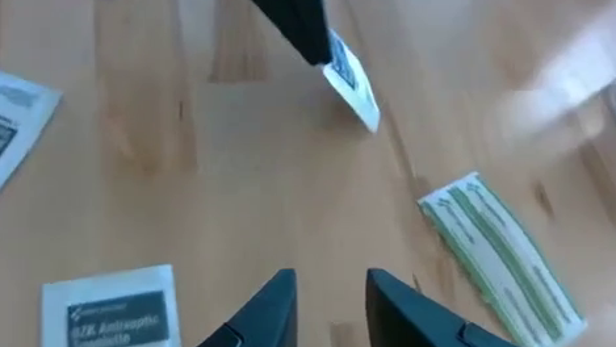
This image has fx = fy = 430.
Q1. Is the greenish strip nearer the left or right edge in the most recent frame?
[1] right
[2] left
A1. [1]

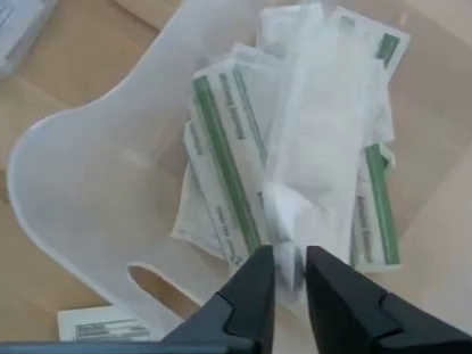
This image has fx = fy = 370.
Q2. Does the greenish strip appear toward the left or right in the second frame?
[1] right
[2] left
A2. [1]

